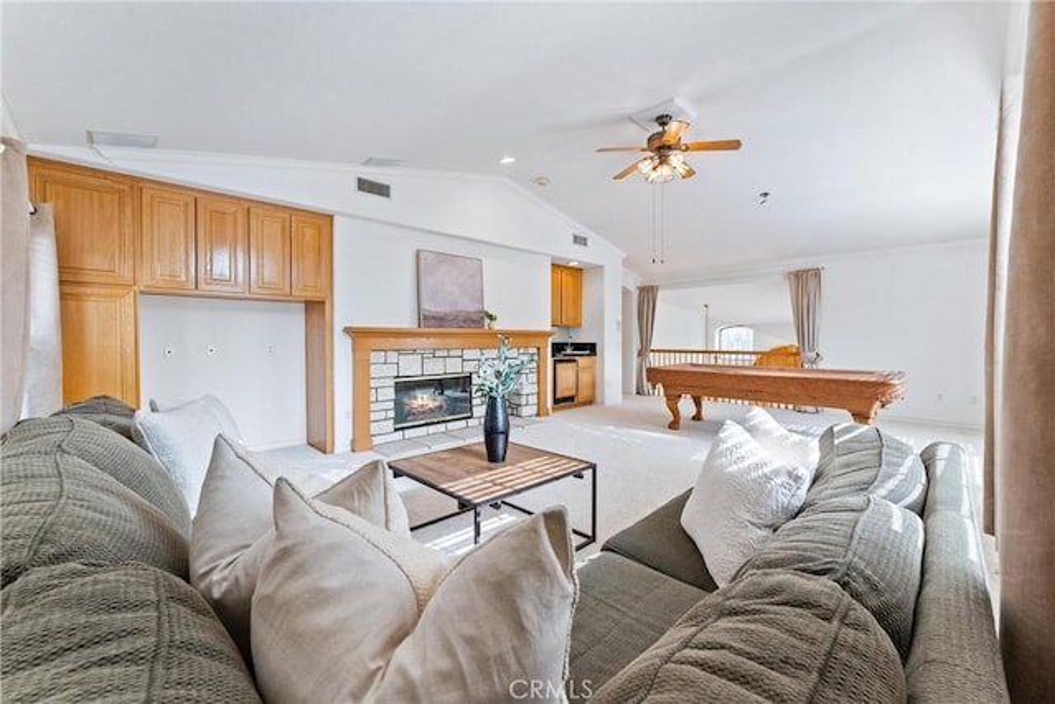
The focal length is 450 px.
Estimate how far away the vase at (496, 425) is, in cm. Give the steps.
Edge pixels: (496, 395), (496, 463)
True span ≈ 39.2 cm
Apparent span = 463 − 395 = 68 px
Depth = focal length × true span / apparent span = 450 × 39.2 / 68 = 259.4 cm
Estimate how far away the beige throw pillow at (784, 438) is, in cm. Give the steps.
Edge pixels: (743, 416), (818, 464)
True span ≈ 34.7 cm
Apparent span = √((818 − 743)² + (464 − 416)²) = 89 px
Depth = focal length × true span / apparent span = 450 × 34.7 / 89 = 175.4 cm
